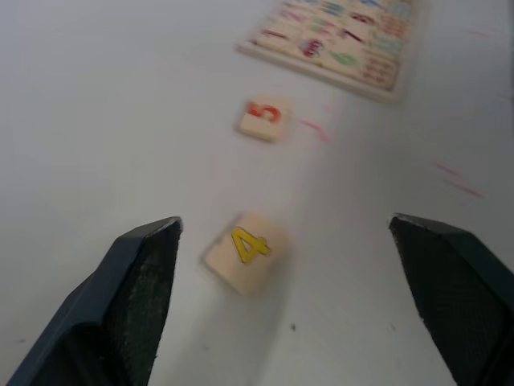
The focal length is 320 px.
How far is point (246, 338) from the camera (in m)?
0.125
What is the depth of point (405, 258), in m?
0.093
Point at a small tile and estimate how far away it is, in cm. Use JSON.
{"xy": [246, 251], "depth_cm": 14.2}
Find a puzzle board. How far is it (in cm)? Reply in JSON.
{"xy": [350, 43], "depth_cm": 25.4}
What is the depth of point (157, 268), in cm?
7.7
